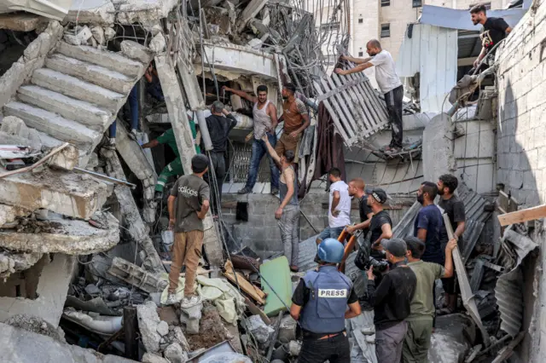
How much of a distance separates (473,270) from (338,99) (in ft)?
11.9

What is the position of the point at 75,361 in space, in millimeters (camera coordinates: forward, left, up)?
(4133, 1571, -1435)

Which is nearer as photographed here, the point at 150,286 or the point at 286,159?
the point at 150,286

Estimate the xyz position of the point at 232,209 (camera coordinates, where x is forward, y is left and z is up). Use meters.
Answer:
(10.20, 0.80, -0.54)

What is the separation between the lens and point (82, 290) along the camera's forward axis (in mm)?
6488

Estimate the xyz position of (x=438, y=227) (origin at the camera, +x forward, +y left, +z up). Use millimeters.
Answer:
(6383, -2028, -561)

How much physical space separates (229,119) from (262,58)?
1898mm

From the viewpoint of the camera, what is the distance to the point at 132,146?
8070 millimetres

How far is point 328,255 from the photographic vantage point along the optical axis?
4.48 metres

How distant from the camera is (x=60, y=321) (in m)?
5.71

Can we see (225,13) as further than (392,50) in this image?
No

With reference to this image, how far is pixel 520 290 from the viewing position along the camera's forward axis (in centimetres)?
587

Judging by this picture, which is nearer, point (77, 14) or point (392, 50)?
point (77, 14)

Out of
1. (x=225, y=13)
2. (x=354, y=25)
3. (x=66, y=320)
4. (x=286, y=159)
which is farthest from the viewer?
(x=354, y=25)

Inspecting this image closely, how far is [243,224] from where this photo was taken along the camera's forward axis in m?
10.2

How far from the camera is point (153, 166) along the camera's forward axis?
28.5 feet

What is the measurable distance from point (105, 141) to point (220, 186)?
7.96 feet

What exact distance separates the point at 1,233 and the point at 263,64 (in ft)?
23.0

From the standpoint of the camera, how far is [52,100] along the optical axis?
5746 millimetres

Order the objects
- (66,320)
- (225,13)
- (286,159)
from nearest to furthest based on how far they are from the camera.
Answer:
(66,320) < (286,159) < (225,13)

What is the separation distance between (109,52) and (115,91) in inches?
28.6

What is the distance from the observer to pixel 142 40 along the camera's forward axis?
7629 mm

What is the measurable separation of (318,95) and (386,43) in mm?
25028
